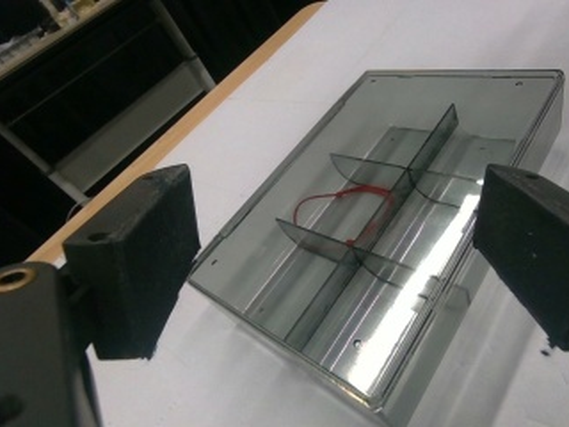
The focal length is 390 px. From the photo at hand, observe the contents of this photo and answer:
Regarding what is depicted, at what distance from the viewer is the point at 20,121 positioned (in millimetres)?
1407

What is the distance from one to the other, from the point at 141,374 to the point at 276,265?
0.337 ft

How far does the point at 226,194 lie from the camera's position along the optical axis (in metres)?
0.327

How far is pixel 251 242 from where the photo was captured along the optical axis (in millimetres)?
228

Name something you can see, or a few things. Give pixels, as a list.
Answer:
- red band (344,209)

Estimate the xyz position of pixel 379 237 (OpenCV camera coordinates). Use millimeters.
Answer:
(54, 14, 216)

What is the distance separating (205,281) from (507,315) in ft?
0.490

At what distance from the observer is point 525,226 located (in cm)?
7.3

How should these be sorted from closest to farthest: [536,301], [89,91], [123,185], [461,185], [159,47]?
1. [536,301]
2. [461,185]
3. [123,185]
4. [89,91]
5. [159,47]

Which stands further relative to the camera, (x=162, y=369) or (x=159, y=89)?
(x=159, y=89)

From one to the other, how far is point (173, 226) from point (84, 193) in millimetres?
1676

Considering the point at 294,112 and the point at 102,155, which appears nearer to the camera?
the point at 294,112

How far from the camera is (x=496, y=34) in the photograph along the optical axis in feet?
1.027

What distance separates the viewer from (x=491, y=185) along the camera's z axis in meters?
0.081

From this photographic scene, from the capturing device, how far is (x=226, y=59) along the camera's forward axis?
1.808 m

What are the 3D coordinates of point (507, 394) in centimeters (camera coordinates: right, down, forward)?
(8.8, 7.2, 14.5)

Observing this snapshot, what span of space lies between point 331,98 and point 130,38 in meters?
1.503

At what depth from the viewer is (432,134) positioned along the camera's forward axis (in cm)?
22.5
